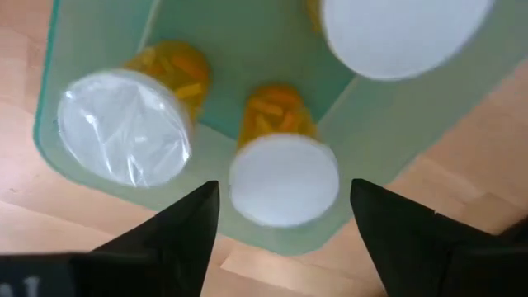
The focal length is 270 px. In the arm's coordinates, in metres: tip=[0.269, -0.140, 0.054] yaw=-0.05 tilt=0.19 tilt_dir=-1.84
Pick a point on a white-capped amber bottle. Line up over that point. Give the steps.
White-capped amber bottle: at (284, 180)
Going straight down, the gripper lands at: (289, 193)
Offset right in the picture ≈ -0.002 m
Offset up in the picture ≈ 0.006 m
Picture right, in the arm's axes = (cos(yaw), sin(yaw)) = (cos(-0.05), sin(-0.05)) = (0.999, -0.050)
Picture up, in the arm's axes = (-sin(yaw), cos(yaw)) = (0.050, 0.999)
Move = offset right × picture right + offset up × picture up = -0.002 × (0.999, -0.050) + 0.006 × (0.050, 0.999) = (-0.002, 0.006) m
New position = tip + move = (0.269, -0.140) + (-0.002, 0.006) = (0.267, -0.134) m
Length of the move = √((-0.002)² + 0.006²) = 0.006 m
Lined up before moving (within 0.02 m)? 0.006 < 0.02, so yes
